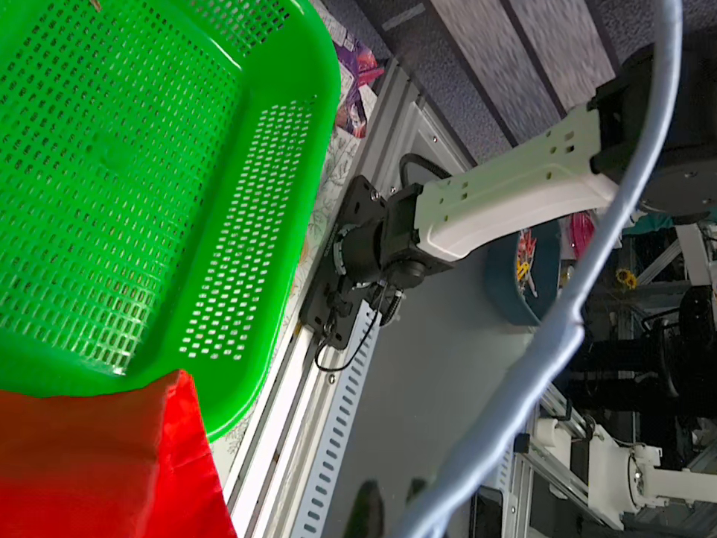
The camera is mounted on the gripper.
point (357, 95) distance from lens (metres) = 0.603
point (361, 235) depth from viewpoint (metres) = 0.550
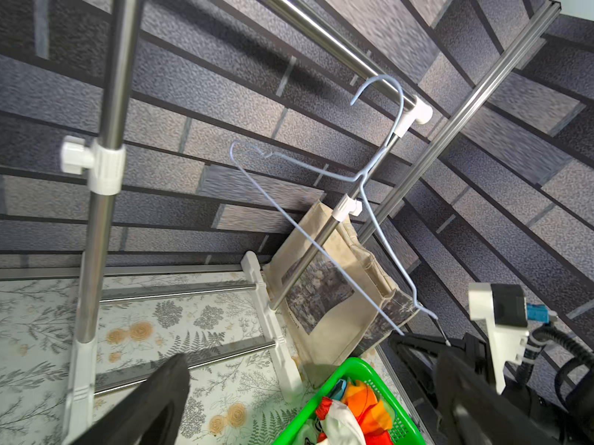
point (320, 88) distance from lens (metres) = 0.528
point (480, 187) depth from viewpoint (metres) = 0.682
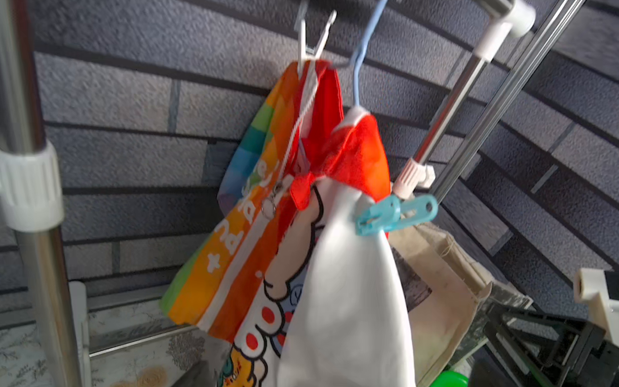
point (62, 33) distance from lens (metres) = 0.328
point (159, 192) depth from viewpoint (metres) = 0.486
